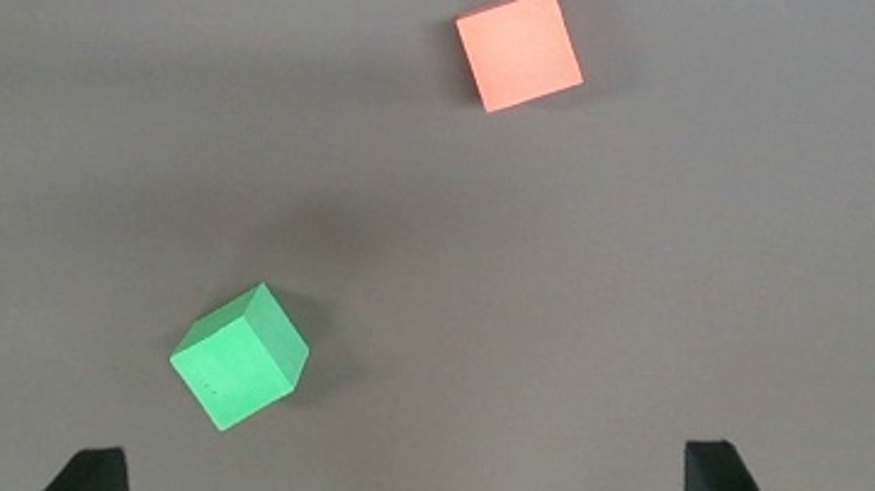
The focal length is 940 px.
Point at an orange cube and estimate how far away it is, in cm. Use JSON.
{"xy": [518, 49], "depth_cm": 57.1}
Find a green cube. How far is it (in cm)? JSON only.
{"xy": [241, 356], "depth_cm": 61.3}
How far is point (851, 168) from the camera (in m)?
0.639
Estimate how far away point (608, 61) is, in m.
0.629
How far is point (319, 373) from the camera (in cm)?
67.8
